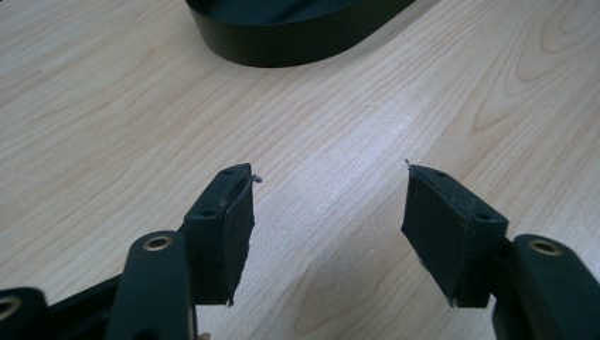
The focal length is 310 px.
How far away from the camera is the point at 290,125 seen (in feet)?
0.573

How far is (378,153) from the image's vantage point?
0.510 feet

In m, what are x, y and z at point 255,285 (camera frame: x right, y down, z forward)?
(-0.018, 0.049, 0.129)

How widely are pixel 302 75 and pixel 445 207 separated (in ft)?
0.465

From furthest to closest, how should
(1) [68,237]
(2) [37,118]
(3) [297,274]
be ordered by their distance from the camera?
(2) [37,118] → (1) [68,237] → (3) [297,274]

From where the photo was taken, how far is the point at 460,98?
16.7 centimetres

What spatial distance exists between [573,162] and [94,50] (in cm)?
32.8

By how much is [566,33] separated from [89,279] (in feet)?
0.958

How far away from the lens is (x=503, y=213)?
0.424 feet

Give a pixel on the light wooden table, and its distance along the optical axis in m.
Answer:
(106,106), 0.208 m

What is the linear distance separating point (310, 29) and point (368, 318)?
0.158 meters

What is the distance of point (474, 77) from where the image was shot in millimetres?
173

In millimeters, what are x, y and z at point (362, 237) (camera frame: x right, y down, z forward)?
(28, 30, 133)

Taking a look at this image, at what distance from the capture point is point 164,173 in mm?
169

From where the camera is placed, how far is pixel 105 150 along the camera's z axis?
185 mm

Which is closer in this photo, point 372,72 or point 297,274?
point 297,274

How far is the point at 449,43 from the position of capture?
0.192m

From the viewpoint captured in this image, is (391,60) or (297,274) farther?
(391,60)
